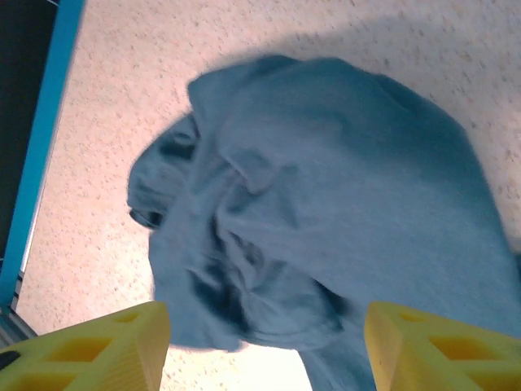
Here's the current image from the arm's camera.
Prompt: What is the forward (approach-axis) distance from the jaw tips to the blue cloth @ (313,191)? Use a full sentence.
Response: Along where the gripper points, the separation between its tips and the blue cloth is 11.5 cm.

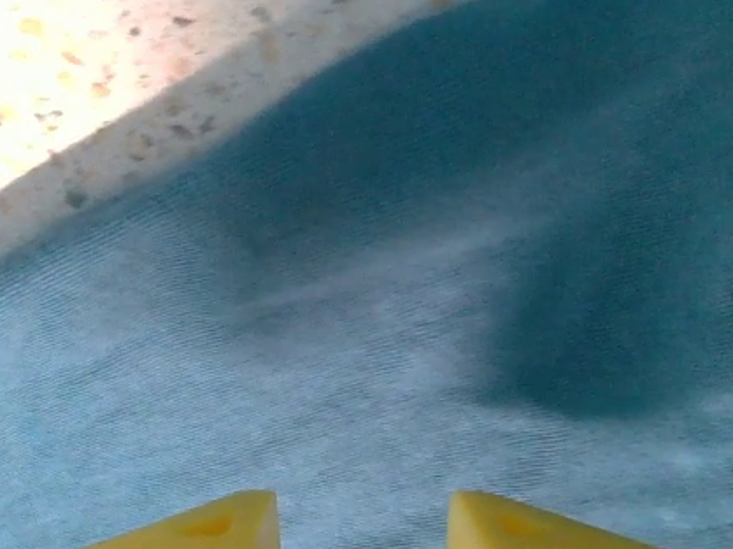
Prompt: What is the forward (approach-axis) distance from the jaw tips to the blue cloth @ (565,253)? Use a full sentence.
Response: Along where the gripper points, the separation between its tips and the blue cloth is 1.5 cm.

